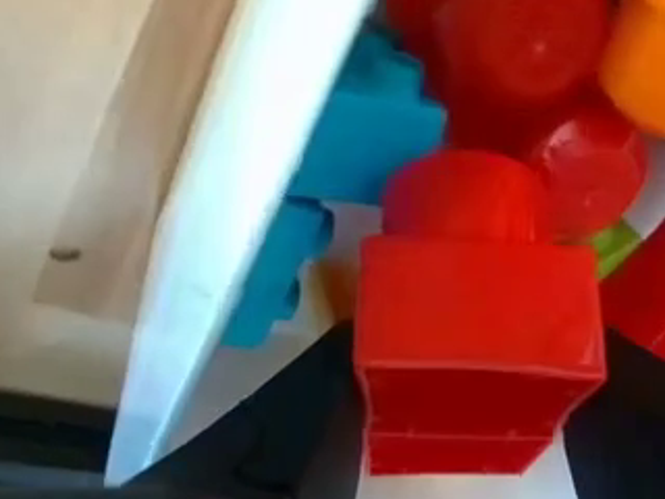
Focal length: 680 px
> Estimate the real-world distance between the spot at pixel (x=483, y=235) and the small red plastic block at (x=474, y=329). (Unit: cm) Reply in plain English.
Straight line: 1.4 cm.
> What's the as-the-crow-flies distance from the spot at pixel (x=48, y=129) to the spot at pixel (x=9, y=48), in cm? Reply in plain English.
They're about 1.7 cm apart.
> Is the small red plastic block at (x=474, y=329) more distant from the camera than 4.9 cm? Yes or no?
yes
